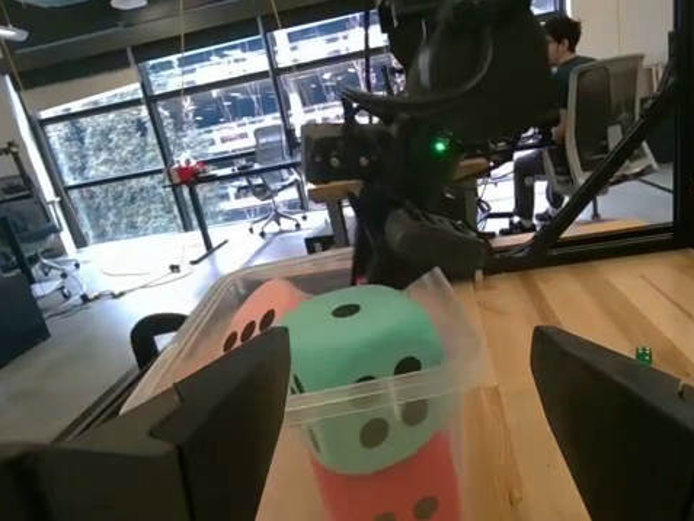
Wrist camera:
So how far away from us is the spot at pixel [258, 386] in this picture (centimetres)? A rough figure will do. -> The image puts the spot at pixel [258, 386] at a depth of 8 cm.
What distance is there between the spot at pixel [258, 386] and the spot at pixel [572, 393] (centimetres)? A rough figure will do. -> The direct distance between the spot at pixel [258, 386] and the spot at pixel [572, 393] works out to 6 cm.
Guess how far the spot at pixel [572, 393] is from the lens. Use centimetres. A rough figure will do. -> The spot at pixel [572, 393] has a depth from the camera of 9 cm.
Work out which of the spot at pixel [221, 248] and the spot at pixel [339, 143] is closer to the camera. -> From the camera's viewpoint, the closer of the spot at pixel [221, 248] and the spot at pixel [339, 143] is the spot at pixel [339, 143].
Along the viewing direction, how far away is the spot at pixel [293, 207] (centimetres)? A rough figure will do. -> The image puts the spot at pixel [293, 207] at a depth of 447 cm.
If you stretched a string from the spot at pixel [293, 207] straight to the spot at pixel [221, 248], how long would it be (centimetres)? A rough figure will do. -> In the real scene, the spot at pixel [293, 207] and the spot at pixel [221, 248] are separated by 77 cm, point to point.
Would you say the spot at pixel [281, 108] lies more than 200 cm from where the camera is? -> yes
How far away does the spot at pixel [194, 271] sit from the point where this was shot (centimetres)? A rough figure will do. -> The spot at pixel [194, 271] sits 429 cm from the camera.
